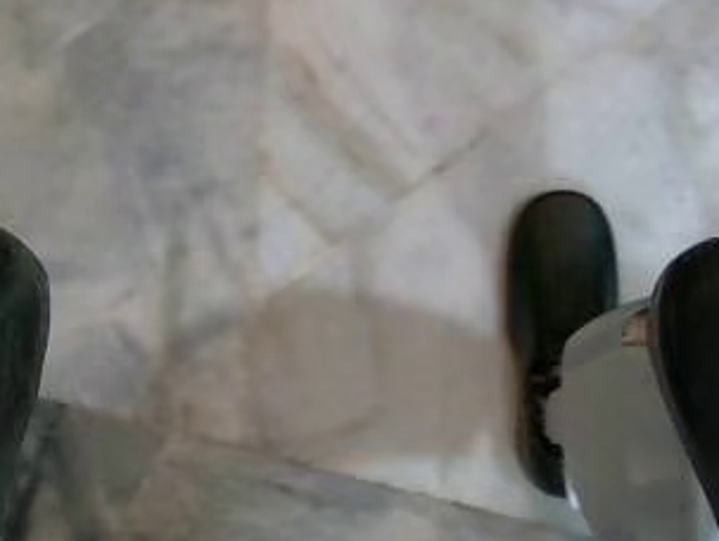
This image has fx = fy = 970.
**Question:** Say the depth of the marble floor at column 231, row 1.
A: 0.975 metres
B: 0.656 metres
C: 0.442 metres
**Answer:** B

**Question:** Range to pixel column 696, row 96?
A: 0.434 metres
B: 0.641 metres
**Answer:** B

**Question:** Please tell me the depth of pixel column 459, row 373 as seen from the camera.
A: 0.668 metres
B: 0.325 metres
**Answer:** A

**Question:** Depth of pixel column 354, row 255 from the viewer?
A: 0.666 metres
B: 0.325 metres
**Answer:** A

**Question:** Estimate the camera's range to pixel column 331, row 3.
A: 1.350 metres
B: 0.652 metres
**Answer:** B

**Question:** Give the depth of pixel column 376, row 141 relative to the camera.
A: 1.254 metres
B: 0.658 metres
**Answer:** B

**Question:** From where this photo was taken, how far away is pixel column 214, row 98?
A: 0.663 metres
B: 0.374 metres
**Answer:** A

